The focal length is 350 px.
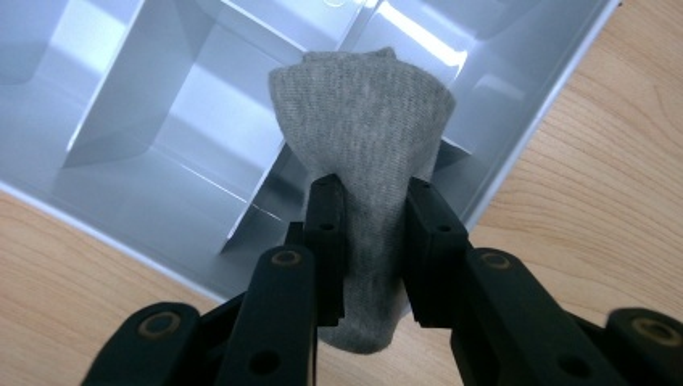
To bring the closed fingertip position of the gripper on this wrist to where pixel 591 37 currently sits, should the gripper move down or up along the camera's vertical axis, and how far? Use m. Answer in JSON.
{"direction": "up", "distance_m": 0.050}

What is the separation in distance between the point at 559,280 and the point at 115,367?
0.695 feet

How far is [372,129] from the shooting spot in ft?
0.272

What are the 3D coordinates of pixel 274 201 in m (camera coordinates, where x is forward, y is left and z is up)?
(0.176, 0.033, -0.005)

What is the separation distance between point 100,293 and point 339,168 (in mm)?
168

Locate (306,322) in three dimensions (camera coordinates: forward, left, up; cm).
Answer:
(5.3, 0.5, -2.0)

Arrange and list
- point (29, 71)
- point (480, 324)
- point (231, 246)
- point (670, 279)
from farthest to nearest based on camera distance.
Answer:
point (670, 279), point (29, 71), point (231, 246), point (480, 324)

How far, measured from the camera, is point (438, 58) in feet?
0.563

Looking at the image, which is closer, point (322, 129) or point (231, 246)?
point (322, 129)

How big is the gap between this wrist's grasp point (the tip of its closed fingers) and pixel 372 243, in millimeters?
25

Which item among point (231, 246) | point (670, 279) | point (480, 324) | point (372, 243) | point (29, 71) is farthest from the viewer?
point (670, 279)

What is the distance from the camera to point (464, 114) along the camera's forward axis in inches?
5.94

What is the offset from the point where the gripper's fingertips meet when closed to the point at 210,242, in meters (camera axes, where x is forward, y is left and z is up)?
(0.017, 0.057, -0.012)

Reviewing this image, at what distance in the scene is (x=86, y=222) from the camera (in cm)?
10.0

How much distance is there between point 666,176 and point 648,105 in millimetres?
40

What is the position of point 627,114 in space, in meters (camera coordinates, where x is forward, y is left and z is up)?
(0.181, -0.149, 0.041)

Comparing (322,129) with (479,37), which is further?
(479,37)

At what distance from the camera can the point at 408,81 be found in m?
0.079

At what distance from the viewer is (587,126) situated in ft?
0.594

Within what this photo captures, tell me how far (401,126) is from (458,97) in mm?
103

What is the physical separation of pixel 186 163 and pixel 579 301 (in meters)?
0.225

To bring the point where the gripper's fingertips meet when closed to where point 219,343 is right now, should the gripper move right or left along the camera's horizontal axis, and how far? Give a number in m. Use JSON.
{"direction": "left", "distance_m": 0.032}

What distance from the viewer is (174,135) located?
171mm

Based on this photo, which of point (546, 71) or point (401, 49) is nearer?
point (546, 71)

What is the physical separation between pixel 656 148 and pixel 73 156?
268 millimetres

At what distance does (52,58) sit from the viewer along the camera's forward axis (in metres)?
0.163

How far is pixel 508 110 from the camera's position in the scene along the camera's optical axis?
11.6 centimetres
